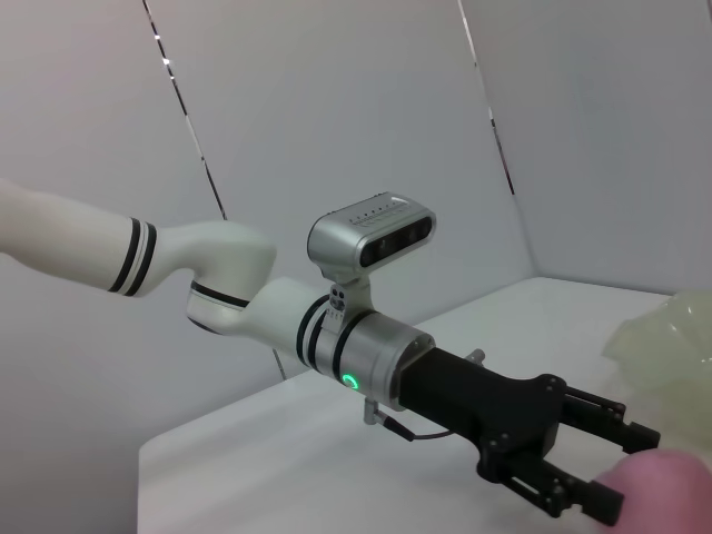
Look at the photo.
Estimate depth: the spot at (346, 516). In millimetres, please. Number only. 511
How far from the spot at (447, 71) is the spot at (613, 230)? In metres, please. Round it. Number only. 0.31
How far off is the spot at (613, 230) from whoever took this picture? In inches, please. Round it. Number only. 31
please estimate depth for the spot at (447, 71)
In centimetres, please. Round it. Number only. 91
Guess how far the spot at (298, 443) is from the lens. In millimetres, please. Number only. 676
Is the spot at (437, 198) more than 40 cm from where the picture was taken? yes
